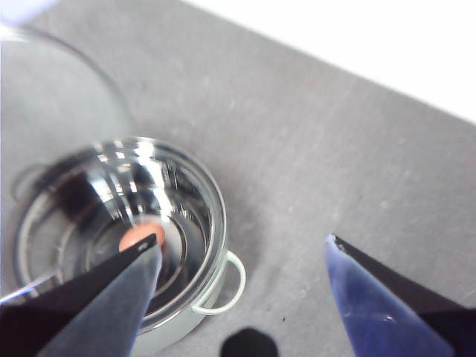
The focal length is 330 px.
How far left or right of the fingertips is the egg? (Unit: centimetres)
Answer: The left/right displacement of the egg relative to the tool tip is 13.3 cm left.
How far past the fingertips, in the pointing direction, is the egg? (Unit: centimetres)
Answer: The forward offset of the egg from the gripper's fingertips along the tool axis is 25.0 cm.
